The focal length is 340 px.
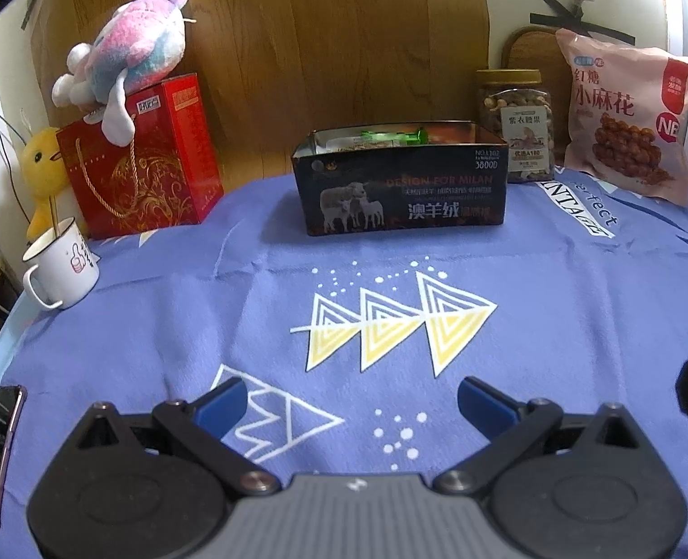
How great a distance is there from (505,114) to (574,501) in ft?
1.366

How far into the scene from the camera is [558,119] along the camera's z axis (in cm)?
39.8

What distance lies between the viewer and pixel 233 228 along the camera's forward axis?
354 millimetres

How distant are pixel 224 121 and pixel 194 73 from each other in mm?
95

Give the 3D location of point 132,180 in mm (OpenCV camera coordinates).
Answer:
(-277, -133, 362)

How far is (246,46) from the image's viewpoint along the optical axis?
1.208 feet

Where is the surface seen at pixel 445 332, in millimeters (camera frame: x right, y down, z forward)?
(68, 35, 213)

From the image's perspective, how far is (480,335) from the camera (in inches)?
8.10

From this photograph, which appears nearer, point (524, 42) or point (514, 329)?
point (514, 329)

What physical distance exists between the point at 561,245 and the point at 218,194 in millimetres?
439

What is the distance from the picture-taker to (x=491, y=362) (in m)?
0.188

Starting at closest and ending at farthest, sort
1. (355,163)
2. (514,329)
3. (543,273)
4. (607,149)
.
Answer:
(514,329) → (543,273) → (355,163) → (607,149)

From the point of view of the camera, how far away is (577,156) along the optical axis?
15.69 inches

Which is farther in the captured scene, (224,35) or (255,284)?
(224,35)

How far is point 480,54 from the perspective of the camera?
0.369 m

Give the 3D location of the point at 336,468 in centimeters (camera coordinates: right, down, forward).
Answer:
(-0.4, 9.7, 15.3)

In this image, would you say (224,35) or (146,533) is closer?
(146,533)

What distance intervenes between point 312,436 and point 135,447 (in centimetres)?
12.3

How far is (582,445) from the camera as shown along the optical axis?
0.191 feet

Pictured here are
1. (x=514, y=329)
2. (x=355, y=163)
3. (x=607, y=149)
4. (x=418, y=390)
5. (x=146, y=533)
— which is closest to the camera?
(x=146, y=533)

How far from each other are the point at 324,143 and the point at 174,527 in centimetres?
40.0

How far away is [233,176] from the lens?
1.590 feet

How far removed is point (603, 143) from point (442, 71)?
251 mm
